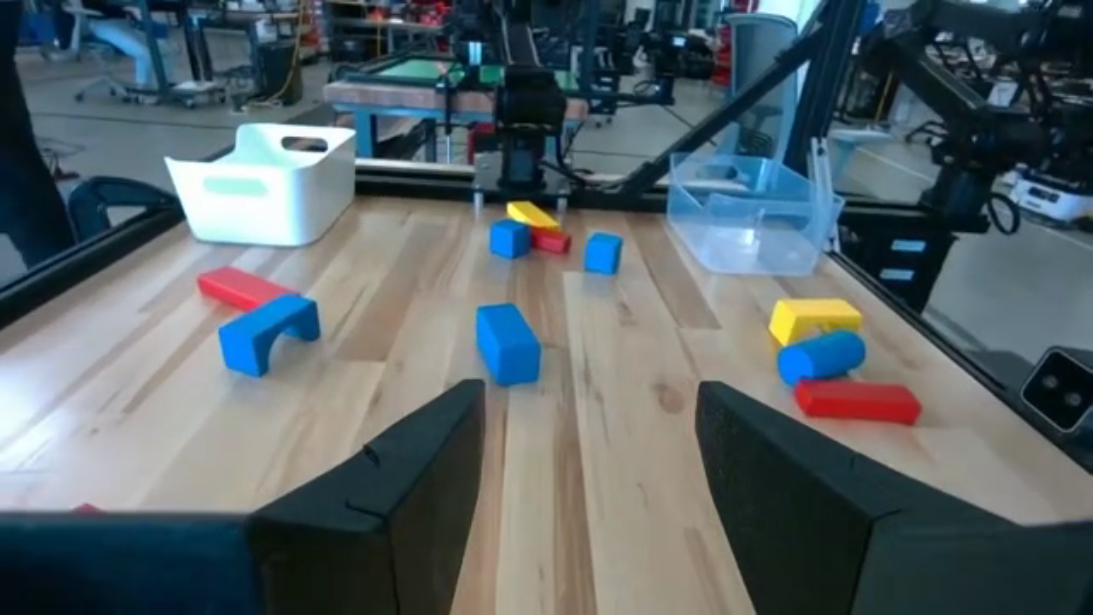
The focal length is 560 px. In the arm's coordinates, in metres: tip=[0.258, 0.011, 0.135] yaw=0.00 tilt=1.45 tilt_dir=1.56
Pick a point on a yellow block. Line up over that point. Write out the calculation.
Yellow block: at (803, 315)
Where the gripper would land: below the image
Gap right in the image: about 0.201 m
Gap up in the image: about 0.304 m
Image right, in the arm's axes = (cos(yaw), sin(yaw)) = (cos(0.00), sin(0.00)) = (1.000, 0.000)
Image up, in the arm's axes = (-sin(yaw), cos(yaw)) = (0.000, 1.000)
Move = gap right * image right + gap up * image up = 0.201 * (1.000, 0.000) + 0.304 * (0.000, 1.000) = (0.201, 0.304) m
Goal = tip + move = (0.258, 0.011) + (0.201, 0.304) = (0.459, 0.315) m
Distance to move = sqrt(0.201^2 + 0.304^2) = 0.364 m
Lined up already (within 0.02 m)? 0.364 >= 0.02, so no
